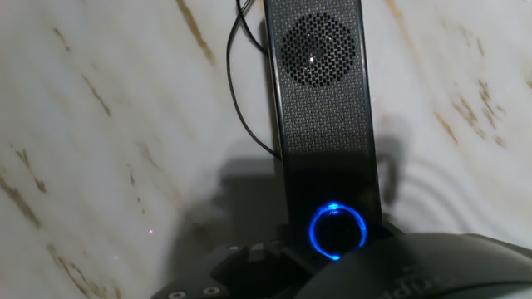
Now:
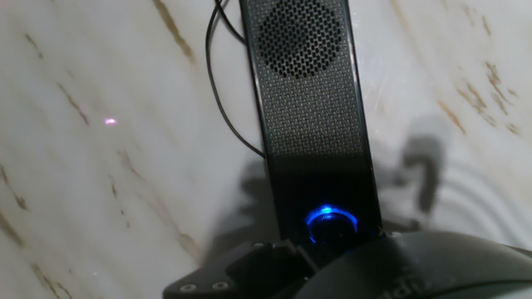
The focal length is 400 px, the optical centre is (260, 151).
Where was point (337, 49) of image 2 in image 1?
[350, 63]
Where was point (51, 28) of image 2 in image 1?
[79, 23]
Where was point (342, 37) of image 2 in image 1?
[355, 53]
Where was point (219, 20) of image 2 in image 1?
[240, 28]
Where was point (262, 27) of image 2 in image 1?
[285, 39]
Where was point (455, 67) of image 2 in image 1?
[451, 83]
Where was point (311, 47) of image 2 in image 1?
[328, 60]
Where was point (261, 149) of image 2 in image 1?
[272, 148]
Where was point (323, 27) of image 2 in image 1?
[340, 43]
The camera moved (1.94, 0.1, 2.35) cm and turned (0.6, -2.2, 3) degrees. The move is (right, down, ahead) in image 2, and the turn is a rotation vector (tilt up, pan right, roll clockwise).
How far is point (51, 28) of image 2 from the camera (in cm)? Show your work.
In image 1: (79, 23)
Lens distortion: small
Corrected for the turn = (79, 23) rotated by (-0.6, 2.2, -3) degrees = (92, 39)
Disparity in x = 92 − 51 = 41 px
Pixels from centre = 92 − 260 = -168 px
Depth = (focal length × move right − pixels from centre × move ahead) / disparity = (400 × 1.94 − (-168) × 2.35) / 41 = (776 − (-394.8)) / 41 = 1170.8 / 41 = 28.6 cm
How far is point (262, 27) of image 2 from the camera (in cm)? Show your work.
In image 1: (285, 39)
Lens distortion: small
Corrected for the turn = (285, 39) rotated by (-0.6, 2.2, -3) degrees = (295, 42)
Disparity in x = 295 − 262 = 33 px
Pixels from centre = 295 − 260 = 35 px
Depth = (focal length × move right − pixels from centre × move ahead) / disparity = (400 × 1.94 − 35 × 2.35) / 33 = (776 − 82.25) / 33 = 693.75 / 33 = 21.0 cm
